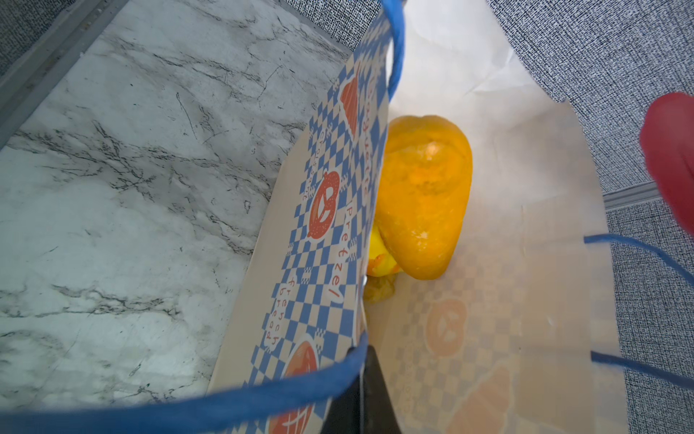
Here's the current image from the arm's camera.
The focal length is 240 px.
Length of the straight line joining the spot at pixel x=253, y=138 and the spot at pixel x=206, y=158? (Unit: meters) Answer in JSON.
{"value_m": 0.064}

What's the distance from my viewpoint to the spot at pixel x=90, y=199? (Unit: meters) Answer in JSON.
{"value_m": 0.236}

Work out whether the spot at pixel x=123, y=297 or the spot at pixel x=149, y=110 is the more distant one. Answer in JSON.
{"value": "spot at pixel x=149, y=110"}

